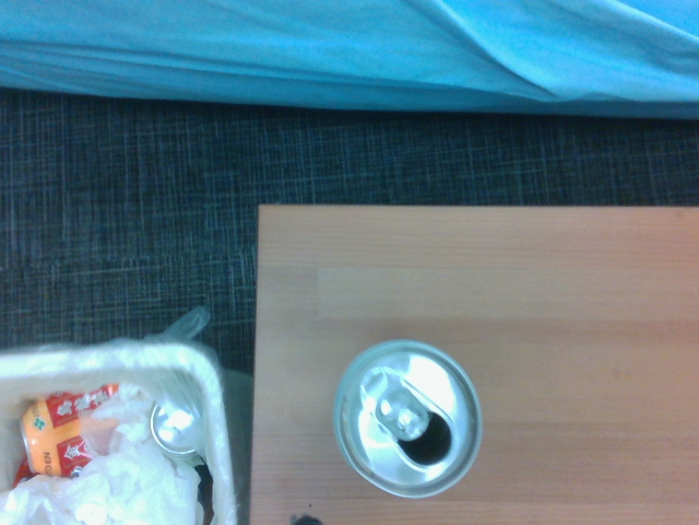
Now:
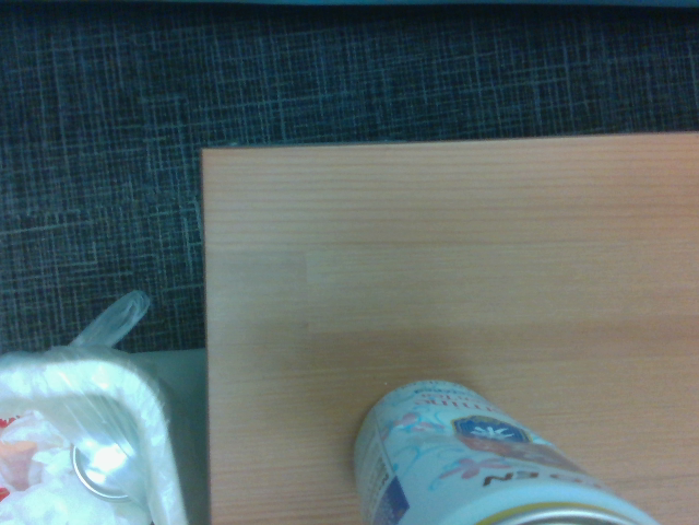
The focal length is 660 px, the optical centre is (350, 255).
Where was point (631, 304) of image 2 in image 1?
[518, 310]
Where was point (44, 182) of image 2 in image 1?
[123, 234]
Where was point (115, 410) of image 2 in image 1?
[188, 382]
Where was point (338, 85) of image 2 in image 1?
[359, 168]
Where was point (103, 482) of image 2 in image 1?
[171, 441]
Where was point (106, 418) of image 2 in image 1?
[180, 386]
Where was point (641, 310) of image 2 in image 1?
[524, 314]
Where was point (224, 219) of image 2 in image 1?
[271, 247]
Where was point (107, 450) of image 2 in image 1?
[180, 412]
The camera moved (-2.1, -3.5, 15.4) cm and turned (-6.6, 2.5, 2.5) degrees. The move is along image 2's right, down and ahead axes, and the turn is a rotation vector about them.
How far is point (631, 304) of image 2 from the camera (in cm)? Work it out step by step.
Same point in image 1: (518, 310)
Lens distortion: small
Corrected for the turn = (518, 310) rotated by (6.6, -2.5, -2.5) degrees = (488, 227)
Parallax in x = 488 - 631 = -143 px
Pixels from centre = 488 - 350 = 138 px
Depth = (focal length · move right - pixels from centre · move ahead) / parallax = (660 · (-2.1) - 138 · 15.4) / (-143) = (-1386 - 2125.2) / (-143) = -3511.2 / (-143) = 24.6 cm
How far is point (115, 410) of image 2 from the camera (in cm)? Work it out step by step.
Same point in image 1: (188, 382)
Lens distortion: small
Corrected for the turn = (188, 382) rotated by (6.6, -2.5, -2.5) degrees = (164, 313)
Parallax in y = 313 - 410 = -97 px
Pixels from centre = 313 - 255 = 58 px
Depth = (focal length · move down - pixels from centre · move ahead) / parallax = (660 · (-3.5) - 58 · 15.4) / (-97) = (-2310 - 893.2) / (-97) = -3203.2 / (-97) = 33.0 cm
